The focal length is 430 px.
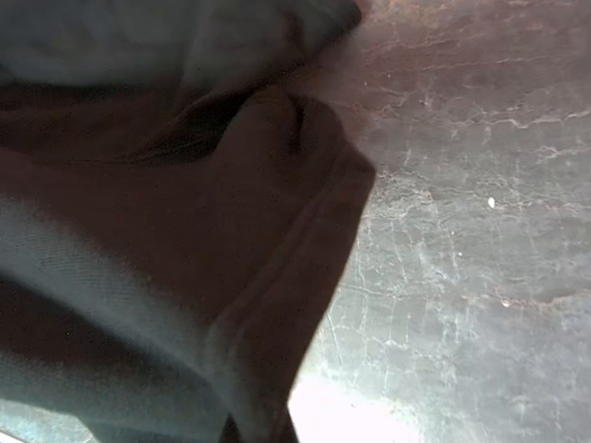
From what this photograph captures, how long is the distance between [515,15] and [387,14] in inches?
3.50

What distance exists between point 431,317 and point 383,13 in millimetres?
219

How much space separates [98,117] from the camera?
0.349 m

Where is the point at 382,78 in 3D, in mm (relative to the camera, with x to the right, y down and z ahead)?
(66, -105, 335)

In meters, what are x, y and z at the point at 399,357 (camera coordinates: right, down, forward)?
(0.073, 0.090, 0.331)

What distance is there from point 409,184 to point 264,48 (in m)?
0.150

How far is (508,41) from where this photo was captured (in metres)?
0.316

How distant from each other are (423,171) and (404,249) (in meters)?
0.056

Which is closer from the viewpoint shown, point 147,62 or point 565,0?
point 565,0

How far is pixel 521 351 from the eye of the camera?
314 mm

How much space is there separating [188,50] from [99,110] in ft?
0.303

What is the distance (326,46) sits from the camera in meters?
0.343

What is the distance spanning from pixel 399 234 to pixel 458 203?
4.6 cm

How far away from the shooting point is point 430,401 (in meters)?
0.327

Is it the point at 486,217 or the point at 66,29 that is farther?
the point at 66,29

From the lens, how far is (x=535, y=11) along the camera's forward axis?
0.312 meters

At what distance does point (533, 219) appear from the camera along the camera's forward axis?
1.026ft

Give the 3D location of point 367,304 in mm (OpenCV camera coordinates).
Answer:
(52, 56, 337)

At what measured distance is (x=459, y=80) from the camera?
32.3cm

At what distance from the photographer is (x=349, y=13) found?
1.092 feet

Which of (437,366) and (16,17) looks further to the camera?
(16,17)
